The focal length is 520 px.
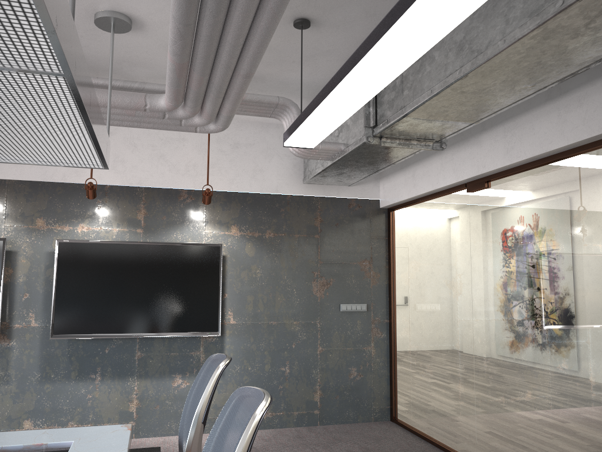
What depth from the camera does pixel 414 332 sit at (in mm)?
5510

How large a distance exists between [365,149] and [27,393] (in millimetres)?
3909

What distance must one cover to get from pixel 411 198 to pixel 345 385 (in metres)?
2.20

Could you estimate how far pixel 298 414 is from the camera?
223 inches

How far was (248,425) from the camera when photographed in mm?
1582

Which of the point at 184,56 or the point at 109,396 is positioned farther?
the point at 109,396

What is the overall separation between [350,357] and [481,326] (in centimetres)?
189

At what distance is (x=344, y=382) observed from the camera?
5.83 m

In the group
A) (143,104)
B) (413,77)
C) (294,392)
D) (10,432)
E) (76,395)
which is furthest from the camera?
(294,392)

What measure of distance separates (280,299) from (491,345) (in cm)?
232

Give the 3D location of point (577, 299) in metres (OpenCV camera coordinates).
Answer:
(1.81, 0.48, 3.42)

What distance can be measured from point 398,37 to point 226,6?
92 centimetres

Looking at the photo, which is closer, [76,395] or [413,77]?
[413,77]

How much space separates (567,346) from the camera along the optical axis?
3.48m

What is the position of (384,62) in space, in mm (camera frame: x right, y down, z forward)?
(348, -680, 2166)

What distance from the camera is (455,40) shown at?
2968 millimetres

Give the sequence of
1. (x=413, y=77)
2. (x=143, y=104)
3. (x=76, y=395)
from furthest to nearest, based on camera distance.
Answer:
(x=76, y=395) > (x=143, y=104) > (x=413, y=77)

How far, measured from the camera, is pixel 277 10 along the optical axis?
2.43 metres

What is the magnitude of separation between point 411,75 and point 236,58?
122 centimetres

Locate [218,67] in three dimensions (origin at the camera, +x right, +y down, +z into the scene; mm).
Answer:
(-493, -942, 3112)

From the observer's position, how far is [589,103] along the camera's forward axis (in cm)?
322

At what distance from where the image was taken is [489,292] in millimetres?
4312

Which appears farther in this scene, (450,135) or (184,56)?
(450,135)
